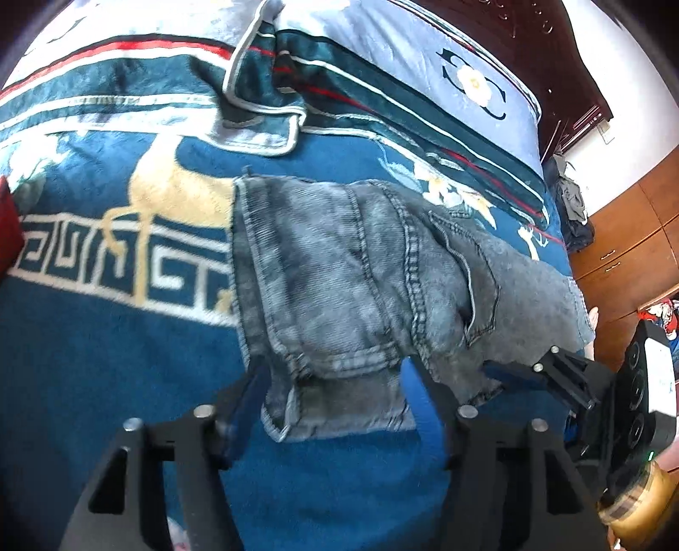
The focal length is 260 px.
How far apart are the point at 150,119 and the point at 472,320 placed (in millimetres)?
351

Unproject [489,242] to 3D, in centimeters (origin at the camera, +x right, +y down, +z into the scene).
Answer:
(17.8, -5.6, 26.2)

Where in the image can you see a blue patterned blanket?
[106, 360]

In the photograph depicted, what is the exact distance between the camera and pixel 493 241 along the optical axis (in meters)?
0.269

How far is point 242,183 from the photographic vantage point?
13.8cm

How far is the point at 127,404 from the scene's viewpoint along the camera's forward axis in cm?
10.6

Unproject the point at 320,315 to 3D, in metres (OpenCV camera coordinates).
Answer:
(-0.008, 0.013, 0.143)

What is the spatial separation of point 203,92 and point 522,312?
1.510 ft

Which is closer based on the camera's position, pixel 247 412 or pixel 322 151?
pixel 247 412

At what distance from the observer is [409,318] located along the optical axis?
0.534ft

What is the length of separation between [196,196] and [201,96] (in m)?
0.114

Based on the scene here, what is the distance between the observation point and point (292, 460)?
13.5 cm

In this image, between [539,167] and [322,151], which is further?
[539,167]

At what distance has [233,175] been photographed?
19.8cm

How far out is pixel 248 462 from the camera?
125 millimetres

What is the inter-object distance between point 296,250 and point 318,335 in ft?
0.161

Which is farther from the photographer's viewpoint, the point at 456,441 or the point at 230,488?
the point at 230,488

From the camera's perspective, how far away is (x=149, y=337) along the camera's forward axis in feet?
0.418
